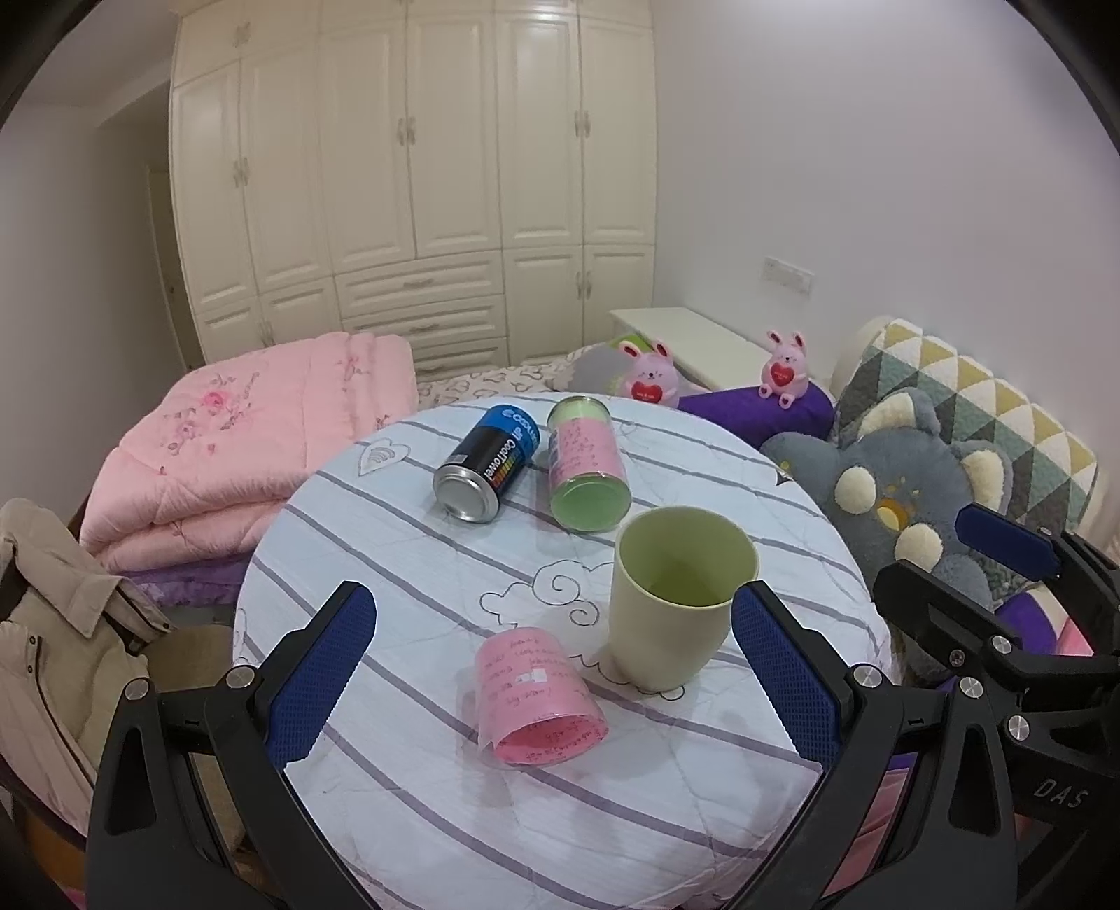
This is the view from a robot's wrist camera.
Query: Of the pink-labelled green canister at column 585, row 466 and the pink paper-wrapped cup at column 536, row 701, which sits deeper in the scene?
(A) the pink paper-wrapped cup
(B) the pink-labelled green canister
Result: B
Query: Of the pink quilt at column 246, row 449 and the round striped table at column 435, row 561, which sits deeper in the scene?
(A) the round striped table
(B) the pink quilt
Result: B
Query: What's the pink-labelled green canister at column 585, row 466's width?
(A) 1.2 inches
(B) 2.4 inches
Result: B
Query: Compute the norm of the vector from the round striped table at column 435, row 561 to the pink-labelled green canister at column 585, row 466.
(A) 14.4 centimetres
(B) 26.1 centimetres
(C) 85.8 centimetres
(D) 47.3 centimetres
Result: A
